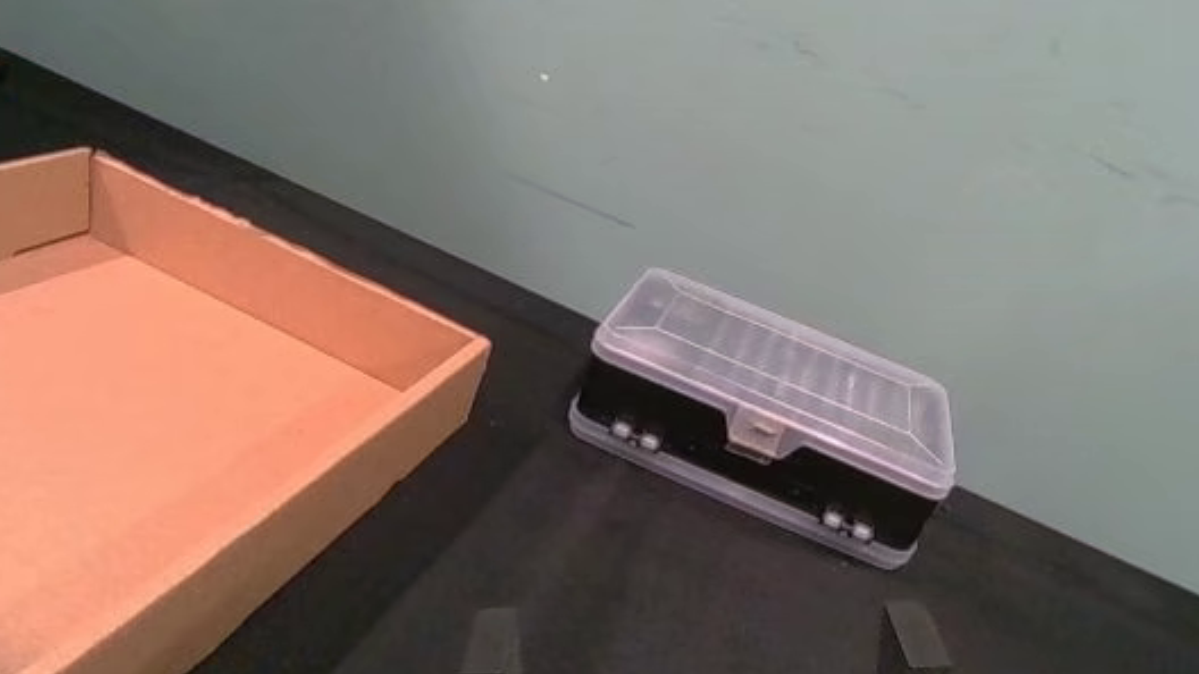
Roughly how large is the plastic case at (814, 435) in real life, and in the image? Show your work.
Physical span ≈ 14.9 cm
Edge pixels: (594, 343), (948, 491)
Span in the image = √((948 − 594)² + (491 − 343)²) = 384 px
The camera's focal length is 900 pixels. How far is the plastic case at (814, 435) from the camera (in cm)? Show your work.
Distance = focal length × physical span ÷ span in the image = 900 × 14.9 ÷ 384 = 34.9 cm
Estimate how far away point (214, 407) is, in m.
0.322
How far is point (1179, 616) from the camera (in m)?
0.408
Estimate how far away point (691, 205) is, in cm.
72.0
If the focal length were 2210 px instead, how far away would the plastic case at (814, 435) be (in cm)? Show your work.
Distance = focal length × physical span ÷ span in the image = 2210 × 14.9 ÷ 384 = 85.8 cm
